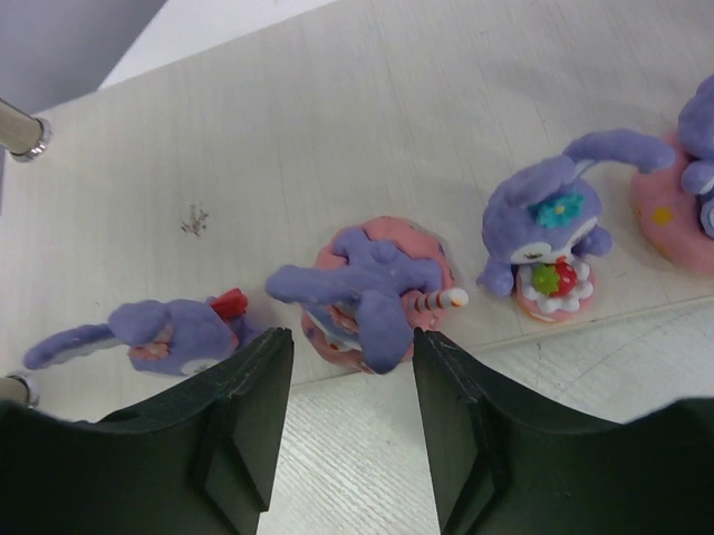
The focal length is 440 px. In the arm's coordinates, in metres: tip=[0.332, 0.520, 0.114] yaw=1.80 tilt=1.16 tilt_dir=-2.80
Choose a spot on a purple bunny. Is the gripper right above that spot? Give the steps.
Purple bunny: at (180, 337)
Going straight down, the gripper lands at: (346, 321)
Offset right in the picture ≈ -0.055 m
Offset up in the picture ≈ -0.006 m
Picture right, in the arm's axes = (cos(yaw), sin(yaw)) = (cos(1.80), sin(1.80)) = (-0.227, 0.974)
Picture up, in the arm's axes = (-sin(yaw), cos(yaw)) = (-0.974, -0.227)
Move = offset right · picture right + offset up · picture up = -0.055 · (-0.227, 0.974) + (-0.006) · (-0.974, -0.227) = (0.018, -0.052) m
New position = tip + move = (0.332, 0.520) + (0.018, -0.052) = (0.350, 0.468) m
Distance to move = √(0.018² + (-0.052)²) = 0.055 m
Lined up (within 0.02 m)? 0.055 ≥ 0.02, so no
